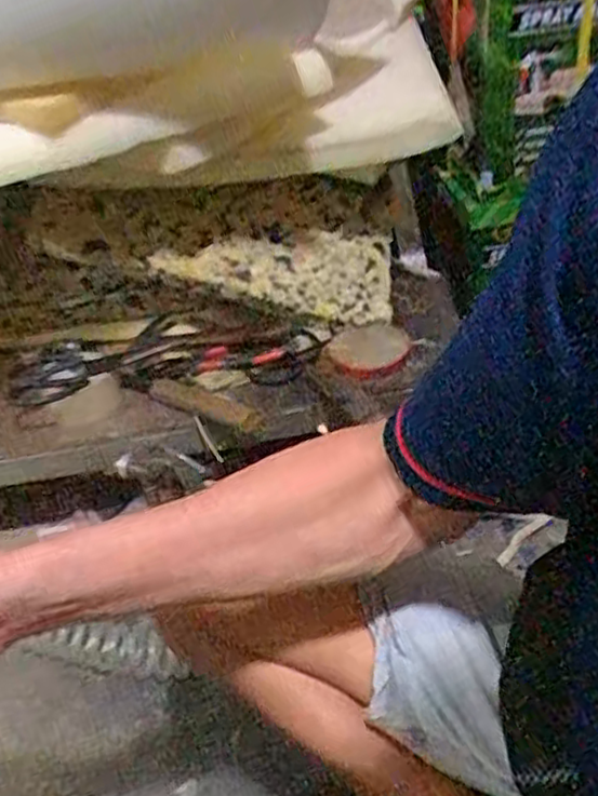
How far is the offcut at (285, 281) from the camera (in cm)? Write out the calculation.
Edges: (147, 258), (391, 287)
Actual size ≈ 32.6 cm
Apparent size = √((391 - 147)² + (287 - 258)²) = 246 px
Focal length ≈ 760 px
Distance from the camera = focal length · actual size / apparent size = 760 · 32.6 / 246 = 100.7 cm
